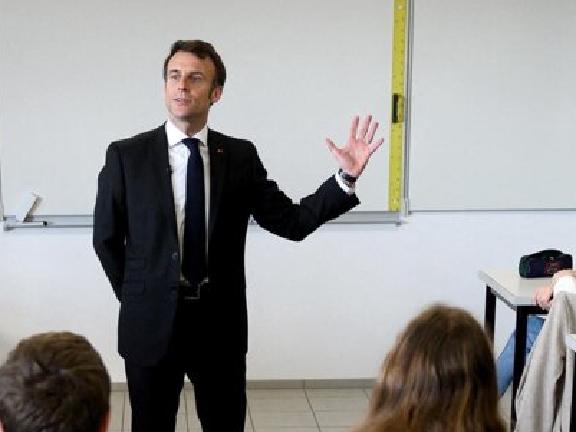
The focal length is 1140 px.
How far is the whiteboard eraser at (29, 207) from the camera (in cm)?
532.4
